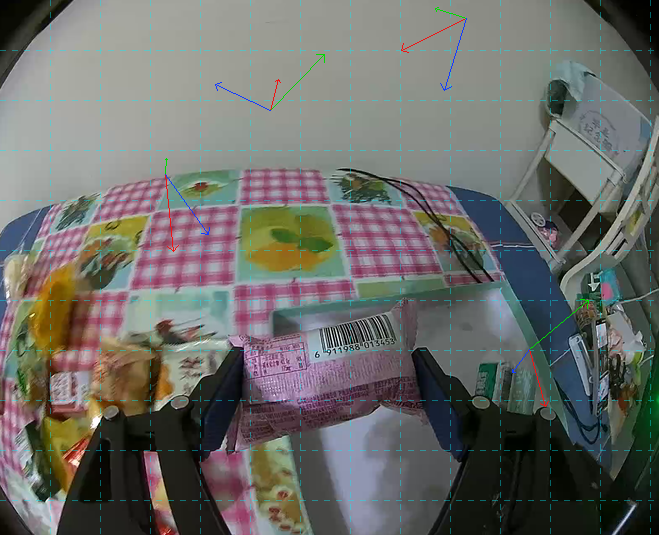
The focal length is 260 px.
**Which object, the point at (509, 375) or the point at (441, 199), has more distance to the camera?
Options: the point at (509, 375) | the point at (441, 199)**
the point at (441, 199)

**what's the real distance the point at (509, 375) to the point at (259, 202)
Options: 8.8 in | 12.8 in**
12.8 in

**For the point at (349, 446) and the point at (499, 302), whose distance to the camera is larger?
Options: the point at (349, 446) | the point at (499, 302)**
the point at (499, 302)

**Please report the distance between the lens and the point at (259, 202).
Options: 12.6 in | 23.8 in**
12.6 in

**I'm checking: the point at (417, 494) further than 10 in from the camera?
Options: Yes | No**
No

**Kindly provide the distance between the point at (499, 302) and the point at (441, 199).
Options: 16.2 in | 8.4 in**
8.4 in

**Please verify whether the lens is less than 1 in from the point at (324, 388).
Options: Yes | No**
No

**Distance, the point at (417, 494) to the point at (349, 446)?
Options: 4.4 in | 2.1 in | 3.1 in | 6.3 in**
3.1 in

